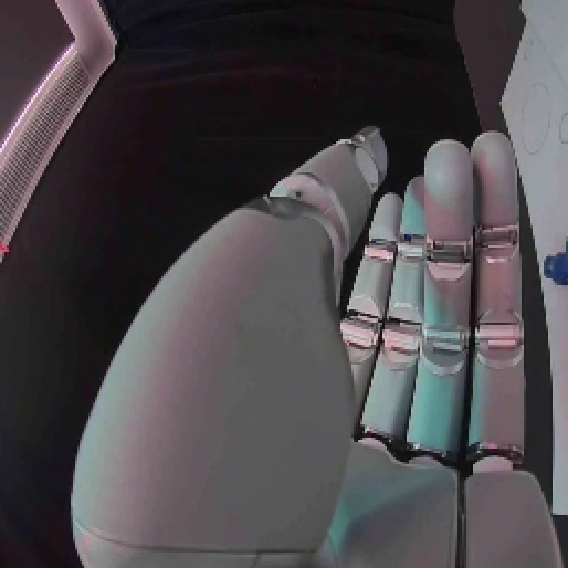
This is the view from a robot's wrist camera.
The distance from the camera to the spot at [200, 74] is 0.997 m.
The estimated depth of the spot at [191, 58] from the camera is 1.040 m.
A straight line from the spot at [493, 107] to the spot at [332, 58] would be 0.694 m long.
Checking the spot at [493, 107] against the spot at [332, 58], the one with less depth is the spot at [493, 107].
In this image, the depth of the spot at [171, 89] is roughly 1.014 m.
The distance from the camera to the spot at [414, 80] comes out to 0.791 m.
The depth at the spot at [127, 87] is 1.098 m.
